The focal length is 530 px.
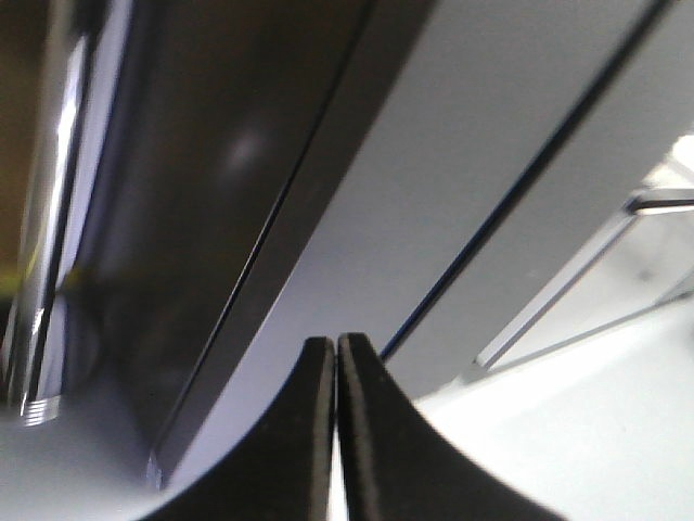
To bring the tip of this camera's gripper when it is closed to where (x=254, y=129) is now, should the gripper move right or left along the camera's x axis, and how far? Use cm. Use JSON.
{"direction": "left", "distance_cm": 10.6}

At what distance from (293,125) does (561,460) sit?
4.655 ft

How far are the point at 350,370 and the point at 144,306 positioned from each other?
104.4 centimetres

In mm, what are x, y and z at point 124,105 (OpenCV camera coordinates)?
(-364, -223, 935)

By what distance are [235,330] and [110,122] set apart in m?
0.441

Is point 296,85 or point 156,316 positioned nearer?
point 296,85

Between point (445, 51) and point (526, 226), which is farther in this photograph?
point (526, 226)

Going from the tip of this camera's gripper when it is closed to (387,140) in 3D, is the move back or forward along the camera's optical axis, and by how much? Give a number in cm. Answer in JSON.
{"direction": "forward", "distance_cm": 47.2}

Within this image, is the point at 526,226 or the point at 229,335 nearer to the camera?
the point at 229,335

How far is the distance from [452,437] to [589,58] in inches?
43.60

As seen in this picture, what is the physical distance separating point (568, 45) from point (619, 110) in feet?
0.712

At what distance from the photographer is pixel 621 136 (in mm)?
881

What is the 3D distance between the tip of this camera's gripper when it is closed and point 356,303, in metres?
0.750

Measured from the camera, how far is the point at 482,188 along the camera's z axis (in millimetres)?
813

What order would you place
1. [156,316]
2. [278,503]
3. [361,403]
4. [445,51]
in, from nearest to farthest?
[278,503] < [361,403] < [445,51] < [156,316]

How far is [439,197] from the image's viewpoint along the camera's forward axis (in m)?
0.759

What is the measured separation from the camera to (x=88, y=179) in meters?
1.005

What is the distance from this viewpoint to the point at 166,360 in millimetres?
1006

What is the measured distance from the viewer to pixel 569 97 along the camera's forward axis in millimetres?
746

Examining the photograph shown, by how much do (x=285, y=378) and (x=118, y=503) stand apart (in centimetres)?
41.8

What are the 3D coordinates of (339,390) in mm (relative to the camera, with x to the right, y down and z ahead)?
(1, 28, 98)

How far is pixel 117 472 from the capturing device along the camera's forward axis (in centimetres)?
105.6

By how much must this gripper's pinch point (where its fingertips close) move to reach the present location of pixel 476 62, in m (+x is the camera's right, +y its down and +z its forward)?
(0.153, -0.216, 0.462)

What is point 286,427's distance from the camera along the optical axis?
0.080 metres

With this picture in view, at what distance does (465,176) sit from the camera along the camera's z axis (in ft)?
2.484

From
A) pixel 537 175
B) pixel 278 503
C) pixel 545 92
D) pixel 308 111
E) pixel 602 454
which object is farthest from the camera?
pixel 602 454

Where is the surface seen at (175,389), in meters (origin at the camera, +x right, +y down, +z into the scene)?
(-0.291, 0.282, 0.986)
